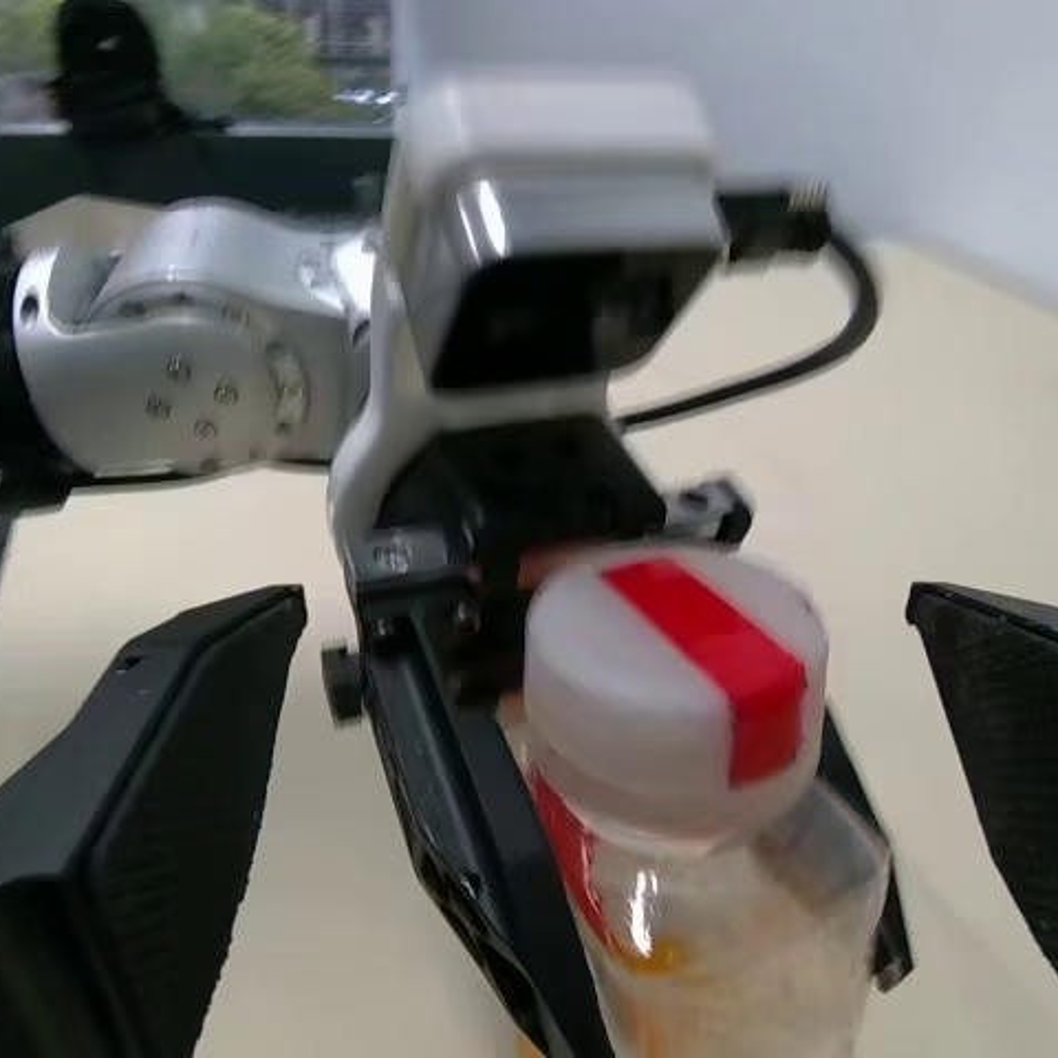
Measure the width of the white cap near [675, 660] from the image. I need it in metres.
0.034 metres
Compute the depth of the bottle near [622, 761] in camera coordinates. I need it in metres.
0.094 metres
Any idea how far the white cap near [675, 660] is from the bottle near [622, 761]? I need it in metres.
0.012 metres
